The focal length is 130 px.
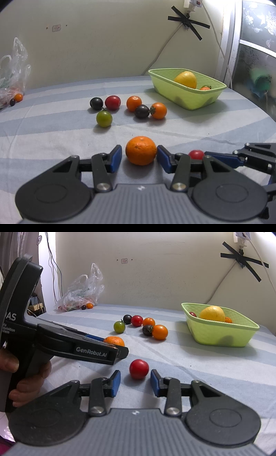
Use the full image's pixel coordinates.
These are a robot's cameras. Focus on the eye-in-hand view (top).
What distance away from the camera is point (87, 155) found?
0.15 meters

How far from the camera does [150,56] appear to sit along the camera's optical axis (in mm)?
458

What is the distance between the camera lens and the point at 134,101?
228 millimetres

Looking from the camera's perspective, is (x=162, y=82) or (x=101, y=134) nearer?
(x=101, y=134)

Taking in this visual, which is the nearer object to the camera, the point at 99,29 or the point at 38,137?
the point at 38,137

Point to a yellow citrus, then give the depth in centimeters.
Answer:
(186, 79), 27.2 centimeters

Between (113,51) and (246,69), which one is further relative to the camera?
(246,69)

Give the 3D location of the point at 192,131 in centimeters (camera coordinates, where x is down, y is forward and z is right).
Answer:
(2.2, 20.4, 8.7)

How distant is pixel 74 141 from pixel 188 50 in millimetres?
550

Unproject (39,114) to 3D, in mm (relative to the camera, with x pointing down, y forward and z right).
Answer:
(-9, 220, -226)

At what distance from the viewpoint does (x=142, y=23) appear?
1.212 ft

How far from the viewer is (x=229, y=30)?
1.350ft

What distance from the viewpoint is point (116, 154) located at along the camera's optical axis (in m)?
0.12

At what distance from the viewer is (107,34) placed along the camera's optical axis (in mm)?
364

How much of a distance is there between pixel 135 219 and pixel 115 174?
0.343 ft

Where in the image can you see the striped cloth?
(52, 138)

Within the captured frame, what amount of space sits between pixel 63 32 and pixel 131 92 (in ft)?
1.08

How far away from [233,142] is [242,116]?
13.3cm

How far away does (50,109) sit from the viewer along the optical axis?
23.8 cm

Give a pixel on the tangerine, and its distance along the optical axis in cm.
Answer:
[141, 150], 13.0 cm
